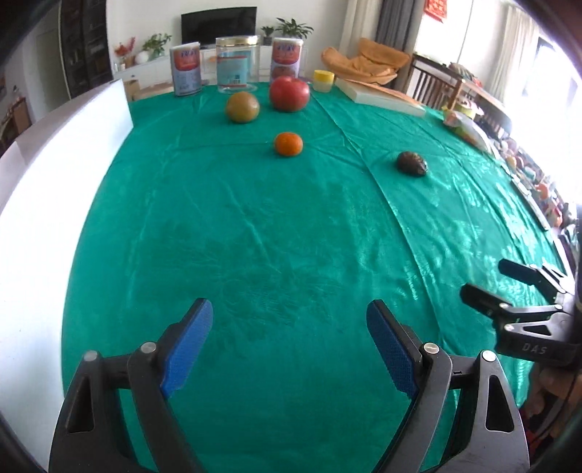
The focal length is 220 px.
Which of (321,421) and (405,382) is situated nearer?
(405,382)

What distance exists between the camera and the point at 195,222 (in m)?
0.180

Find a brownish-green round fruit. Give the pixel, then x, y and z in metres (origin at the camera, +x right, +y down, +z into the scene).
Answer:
(242, 106), at (-0.062, -0.183, 0.262)

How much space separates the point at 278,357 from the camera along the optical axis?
12.5cm

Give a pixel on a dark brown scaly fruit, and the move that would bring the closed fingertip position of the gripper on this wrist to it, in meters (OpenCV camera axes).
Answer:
(412,164), offset (0.158, -0.133, 0.113)

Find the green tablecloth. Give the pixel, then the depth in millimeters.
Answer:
(291, 237), 180 millimeters

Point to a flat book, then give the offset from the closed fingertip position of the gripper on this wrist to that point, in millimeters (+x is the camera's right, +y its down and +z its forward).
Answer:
(380, 96), offset (207, -356, 265)

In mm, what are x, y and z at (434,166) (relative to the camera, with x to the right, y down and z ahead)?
(229, -116, 284)

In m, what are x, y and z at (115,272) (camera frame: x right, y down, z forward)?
(-0.141, 0.026, 0.143)

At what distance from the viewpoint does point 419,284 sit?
0.163 meters

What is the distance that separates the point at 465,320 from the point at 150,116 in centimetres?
53.5

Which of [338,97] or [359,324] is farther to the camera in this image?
[338,97]

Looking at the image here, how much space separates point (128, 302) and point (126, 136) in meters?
0.291

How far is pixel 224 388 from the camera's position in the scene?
0.360 feet

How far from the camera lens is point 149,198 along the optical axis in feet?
0.628

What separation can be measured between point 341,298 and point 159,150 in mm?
274

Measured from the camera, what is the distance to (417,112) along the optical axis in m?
0.421

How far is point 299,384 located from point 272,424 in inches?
1.24

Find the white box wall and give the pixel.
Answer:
(55, 175)

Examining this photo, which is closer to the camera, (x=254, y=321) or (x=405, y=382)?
(x=405, y=382)

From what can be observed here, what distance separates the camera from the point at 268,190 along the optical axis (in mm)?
209

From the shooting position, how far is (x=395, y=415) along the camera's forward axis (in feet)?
0.336

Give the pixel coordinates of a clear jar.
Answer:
(236,64)
